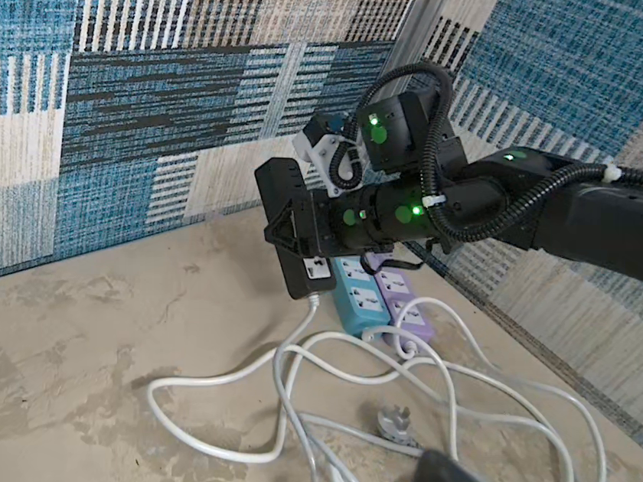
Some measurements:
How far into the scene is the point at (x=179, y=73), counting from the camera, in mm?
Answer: 561mm
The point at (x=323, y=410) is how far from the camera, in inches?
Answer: 23.5in
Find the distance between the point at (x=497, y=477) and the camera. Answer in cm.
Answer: 63.8cm
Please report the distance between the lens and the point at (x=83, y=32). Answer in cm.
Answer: 43.6cm
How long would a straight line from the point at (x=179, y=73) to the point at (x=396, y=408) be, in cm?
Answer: 41.8cm
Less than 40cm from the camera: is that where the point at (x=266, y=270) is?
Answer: nope
